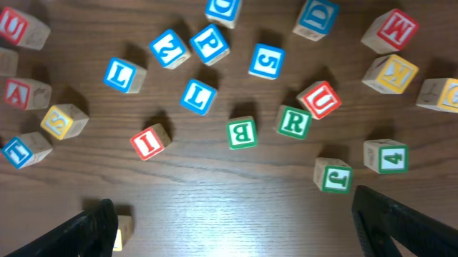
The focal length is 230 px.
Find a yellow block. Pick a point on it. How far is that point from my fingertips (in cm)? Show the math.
Where the fingertips would meet: at (226, 212), depth ≈ 9.5 cm
Yellow block: at (398, 72), depth ≈ 23.0 cm
Forward = object depth - fingertip depth = 23.0 - 9.5 = 13.5 cm
Right of the fingertips ≈ 17.2 cm
Down from the fingertips ≈ -9.0 cm
Straight-line distance = √(forward² + right² + down²) = √(13.5² + 17.2² + (-9.0)²) = 23.6 cm
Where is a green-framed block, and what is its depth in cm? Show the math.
Location: (242, 135)
Edges: (239, 118), (244, 147)
Size in pixels = √((244 - 239)² + (147 - 118)²) = 29 px
True size ≈ 3.3 cm
Distance = focal length · true size / size in pixels = 230 · 3.3 / 29 = 26.2 cm
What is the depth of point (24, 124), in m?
0.30
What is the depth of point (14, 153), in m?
0.27
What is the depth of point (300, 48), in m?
0.26
